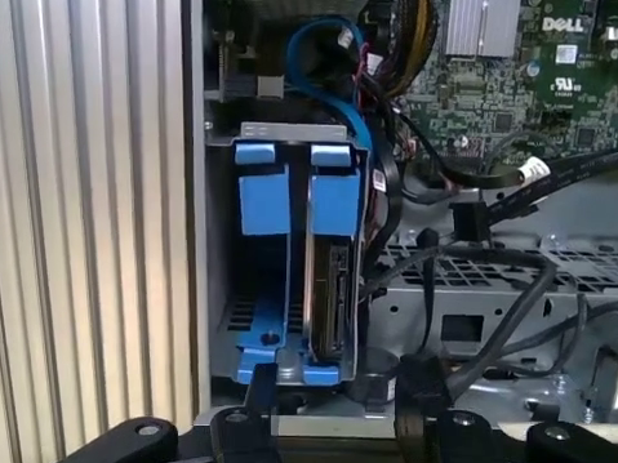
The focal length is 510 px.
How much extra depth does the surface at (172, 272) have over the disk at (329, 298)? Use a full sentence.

From the viewpoint, the surface at (172, 272) is farther than the disk at (329, 298) by approximately 6.1 inches.

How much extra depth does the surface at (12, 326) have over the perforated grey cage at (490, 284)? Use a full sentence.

From the viewpoint, the surface at (12, 326) is farther than the perforated grey cage at (490, 284) by approximately 3.7 inches.

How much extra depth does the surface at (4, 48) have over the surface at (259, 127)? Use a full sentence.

From the viewpoint, the surface at (4, 48) is farther than the surface at (259, 127) by approximately 5.2 inches.

